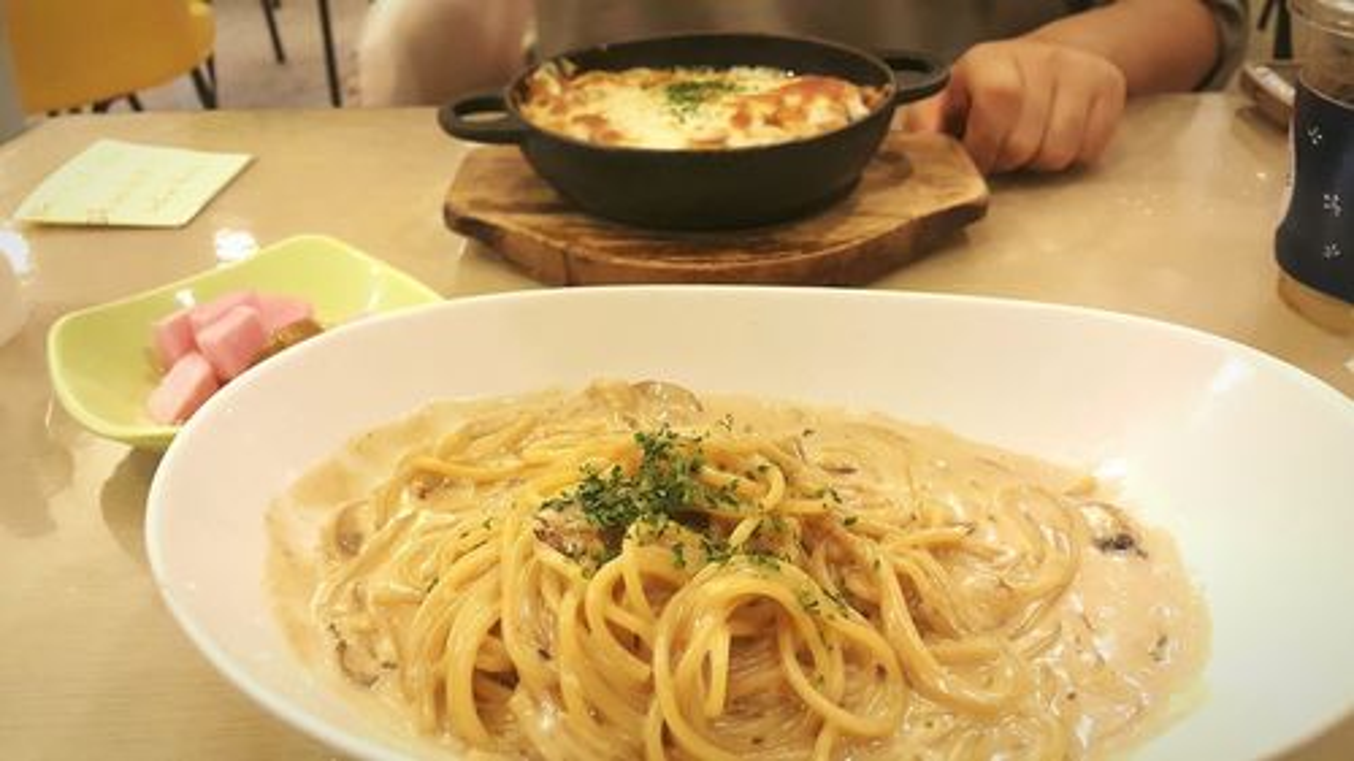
Please, the length of the melted cheese baked dish seen at (x=691, y=106), in inches?
Answer:
Looks like 5.6 inches.
What's the real length of the black cast iron pot seen at (x=705, y=171), longest dimension, in inches?
Answer:
Probably 7.5 inches.
Taking depth into account, what's the distance between the black cast iron pot seen at (x=705, y=171) and the yellow small plate seen at (x=123, y=329), in inches?
Answer:
My estimate is 8.6 inches.
